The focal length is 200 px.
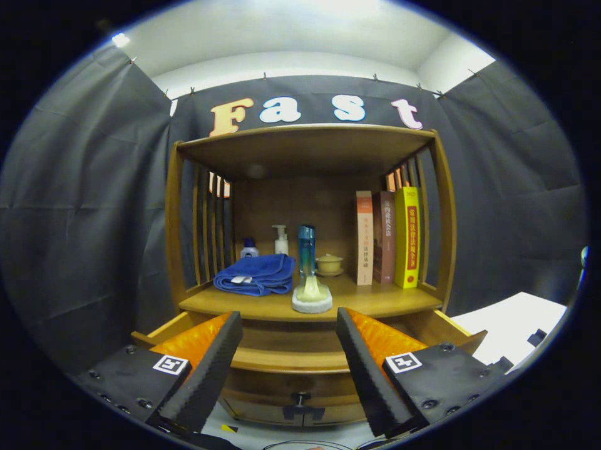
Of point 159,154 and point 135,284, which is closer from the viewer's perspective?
point 135,284

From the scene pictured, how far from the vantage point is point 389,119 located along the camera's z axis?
1131mm

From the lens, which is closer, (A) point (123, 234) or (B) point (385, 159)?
(B) point (385, 159)

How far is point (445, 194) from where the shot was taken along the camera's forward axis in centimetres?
33.1

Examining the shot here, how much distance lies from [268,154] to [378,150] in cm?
28.0

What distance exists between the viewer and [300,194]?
2.383 ft

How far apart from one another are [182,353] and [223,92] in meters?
1.908

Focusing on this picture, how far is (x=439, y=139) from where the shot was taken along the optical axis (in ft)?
1.115

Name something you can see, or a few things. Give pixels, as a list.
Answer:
- dark knob [300, 397]

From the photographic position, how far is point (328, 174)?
689 mm

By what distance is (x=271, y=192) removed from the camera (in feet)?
2.406

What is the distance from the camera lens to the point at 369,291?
1.492ft

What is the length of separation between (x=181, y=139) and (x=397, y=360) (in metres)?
1.639

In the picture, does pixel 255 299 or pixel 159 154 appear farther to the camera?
pixel 159 154

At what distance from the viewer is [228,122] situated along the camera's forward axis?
3.907ft

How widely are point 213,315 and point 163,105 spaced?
179.0cm

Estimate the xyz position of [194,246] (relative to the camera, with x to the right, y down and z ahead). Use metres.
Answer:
(-0.264, 0.060, 0.461)

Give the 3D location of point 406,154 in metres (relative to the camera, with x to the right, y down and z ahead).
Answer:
(0.288, -0.221, 0.470)
